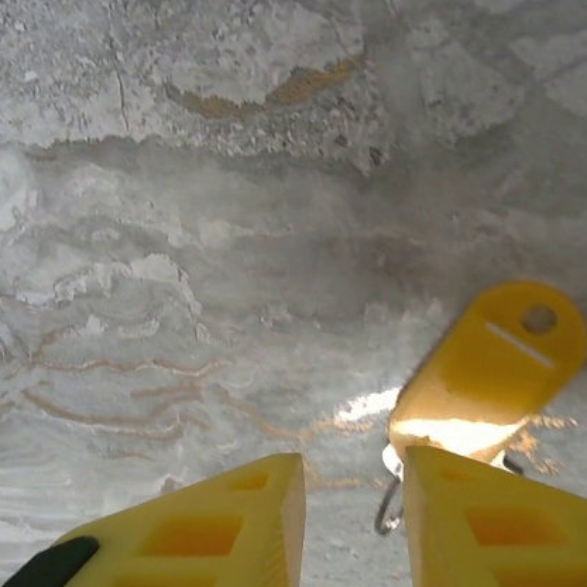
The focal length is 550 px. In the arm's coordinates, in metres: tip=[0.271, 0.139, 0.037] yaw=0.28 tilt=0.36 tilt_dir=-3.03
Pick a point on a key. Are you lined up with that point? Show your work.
Key: pixel (494, 359)
Spot straight below the gripper: (393, 397)
Gap right in the image ≈ 0.019 m
Gap up in the image ≈ 0.013 m
Image right, in the arm's axes = (cos(yaw), sin(yaw)) = (cos(0.28), sin(0.28)) = (0.961, 0.276)
Image up, in the arm's axes = (-sin(yaw), cos(yaw)) = (-0.276, 0.961)
Move = gap right × image right + gap up × image up = 0.019 × (0.961, 0.276) + 0.013 × (-0.276, 0.961) = (0.015, 0.018) m
New position = tip + move = (0.271, 0.139) + (0.015, 0.018) = (0.286, 0.157) m
Length of the move = √(0.015² + 0.018²) = 0.023 m
Lined up (within 0.02 m)? 0.023 ≥ 0.02, so no
